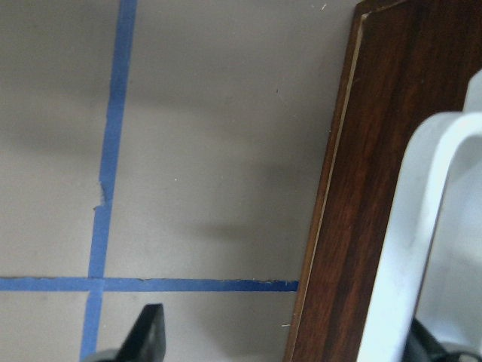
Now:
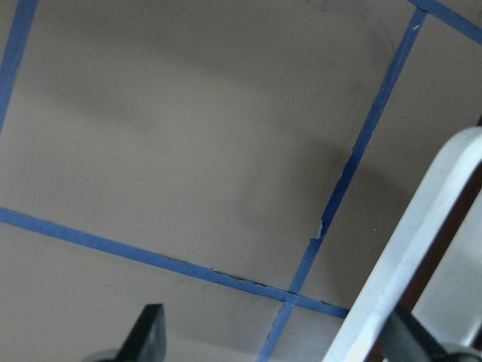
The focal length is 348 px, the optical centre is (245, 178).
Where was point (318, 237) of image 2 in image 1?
[103, 203]
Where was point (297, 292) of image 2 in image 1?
[102, 276]
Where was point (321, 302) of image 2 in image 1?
[138, 279]
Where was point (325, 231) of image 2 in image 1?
[111, 194]
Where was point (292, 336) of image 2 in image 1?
[115, 328]
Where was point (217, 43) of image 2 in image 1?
out of view
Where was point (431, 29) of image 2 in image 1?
out of view
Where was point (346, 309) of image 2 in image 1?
[174, 279]
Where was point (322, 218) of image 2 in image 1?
[100, 180]
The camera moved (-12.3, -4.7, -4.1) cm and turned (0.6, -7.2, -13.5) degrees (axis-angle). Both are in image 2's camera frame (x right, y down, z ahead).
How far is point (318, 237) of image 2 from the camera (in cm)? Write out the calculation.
Match in image 1: (103, 203)
Lens distortion: small
With the camera's turn undone = (103, 203) rotated by (-0.6, 7.2, 13.5) degrees = (149, 178)
Shift in x = 149 - 318 = -169 px
Pixels from centre = 149 - 245 = -96 px
Depth = (focal length * move right - pixels from centre * move ahead) / shift = (348 * (-12.3) - (-96) * (-4.1)) / (-169) = (-4280.4 - 393.6) / (-169) = -4674 / (-169) = 27.7 cm
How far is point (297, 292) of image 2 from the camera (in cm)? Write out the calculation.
Match in image 1: (102, 276)
Lens distortion: small
With the camera's turn undone = (102, 276) rotated by (-0.6, 7.2, 13.5) degrees = (132, 246)
Shift in x = 132 - 297 = -165 px
Pixels from centre = 132 - 245 = -113 px
Depth = (focal length * move right - pixels from centre * move ahead) / shift = (348 * (-12.3) - (-113) * (-4.1)) / (-165) = (-4280.4 - 463.3) / (-165) = -4743.7 / (-165) = 28.7 cm
